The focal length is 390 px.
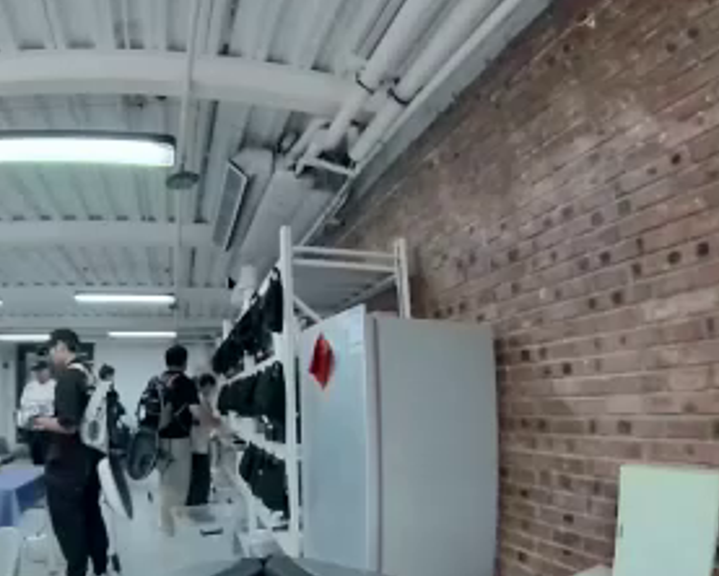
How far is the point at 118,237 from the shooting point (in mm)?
3022

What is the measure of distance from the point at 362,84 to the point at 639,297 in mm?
1229

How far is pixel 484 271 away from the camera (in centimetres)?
153.5

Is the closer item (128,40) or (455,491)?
(455,491)

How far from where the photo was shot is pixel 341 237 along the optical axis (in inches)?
107.91

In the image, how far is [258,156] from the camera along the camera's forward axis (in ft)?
7.464

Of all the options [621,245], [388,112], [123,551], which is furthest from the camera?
[123,551]

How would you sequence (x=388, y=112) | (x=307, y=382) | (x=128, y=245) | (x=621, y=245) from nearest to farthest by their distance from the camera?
(x=621, y=245)
(x=307, y=382)
(x=388, y=112)
(x=128, y=245)

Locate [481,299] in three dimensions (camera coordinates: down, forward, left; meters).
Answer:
(0.037, 1.528, -0.468)

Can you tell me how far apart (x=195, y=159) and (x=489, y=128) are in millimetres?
1815

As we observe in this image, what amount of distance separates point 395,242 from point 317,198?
0.779 m

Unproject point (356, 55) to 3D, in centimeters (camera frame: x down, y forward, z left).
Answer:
(-102.1, 168.3, -1.6)

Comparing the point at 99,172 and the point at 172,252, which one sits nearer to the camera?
the point at 99,172

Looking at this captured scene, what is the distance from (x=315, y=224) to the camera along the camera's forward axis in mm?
2759

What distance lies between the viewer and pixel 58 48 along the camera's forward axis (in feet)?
4.588

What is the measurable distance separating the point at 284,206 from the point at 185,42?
3.769 feet

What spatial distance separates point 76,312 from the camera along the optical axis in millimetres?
3571

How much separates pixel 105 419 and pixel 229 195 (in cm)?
157.8

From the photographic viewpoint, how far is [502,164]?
1.472 metres

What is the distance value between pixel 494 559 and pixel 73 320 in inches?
170.18

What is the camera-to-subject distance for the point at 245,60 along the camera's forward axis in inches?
68.27

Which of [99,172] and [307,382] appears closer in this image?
[307,382]

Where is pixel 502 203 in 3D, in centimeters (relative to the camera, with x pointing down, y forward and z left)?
(-31.4, 146.9, -52.3)
